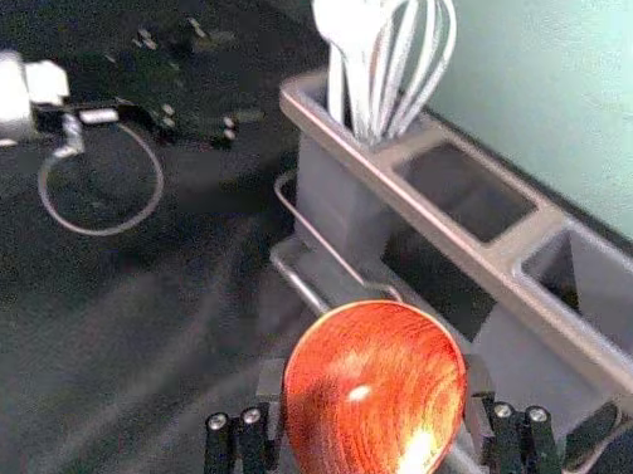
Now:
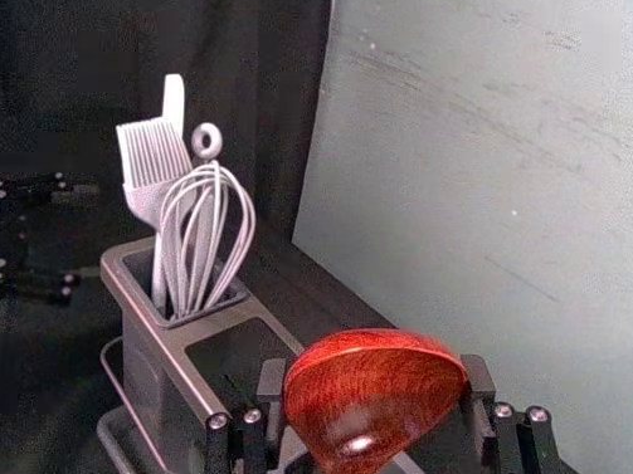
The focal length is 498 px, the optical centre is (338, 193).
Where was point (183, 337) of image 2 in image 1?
[387, 160]
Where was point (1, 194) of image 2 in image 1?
[153, 45]
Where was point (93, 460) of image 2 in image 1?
[274, 283]
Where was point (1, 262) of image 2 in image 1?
[169, 108]
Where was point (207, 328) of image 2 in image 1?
[408, 152]
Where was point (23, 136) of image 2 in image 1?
[121, 1]
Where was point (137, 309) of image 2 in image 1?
[334, 135]
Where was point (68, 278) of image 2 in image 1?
[228, 122]
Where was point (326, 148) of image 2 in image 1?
out of view
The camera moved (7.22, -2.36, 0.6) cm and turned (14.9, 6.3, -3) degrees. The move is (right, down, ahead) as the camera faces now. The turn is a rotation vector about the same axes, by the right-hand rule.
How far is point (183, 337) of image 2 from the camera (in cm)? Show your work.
Same point in image 1: (387, 160)
Lens distortion: small
Corrected for the turn = (387, 160) rotated by (-14.9, -6.3, 3) degrees = (330, 292)
Disparity in x = 330 − 183 = 147 px
Pixels from centre = 330 − 338 = -8 px
Depth = (focal length × move right − pixels from centre × move ahead) / disparity = (498 × 7.22 − (-8) × 0.6) / 147 = (3595.56 − (-4.8)) / 147 = 3600.36 / 147 = 24.5 cm
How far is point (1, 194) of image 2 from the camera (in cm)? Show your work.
Same point in image 1: (153, 45)
Lens distortion: small
Corrected for the turn = (153, 45) rotated by (-14.9, -6.3, 3) degrees = (102, 164)
Disparity in x = 102 − 1 = 101 px
Pixels from centre = 102 − 338 = -236 px
Depth = (focal length × move right − pixels from centre × move ahead) / disparity = (498 × 7.22 − (-236) × 0.6) / 101 = (3595.56 − (-141.6)) / 101 = 3737.16 / 101 = 37.0 cm
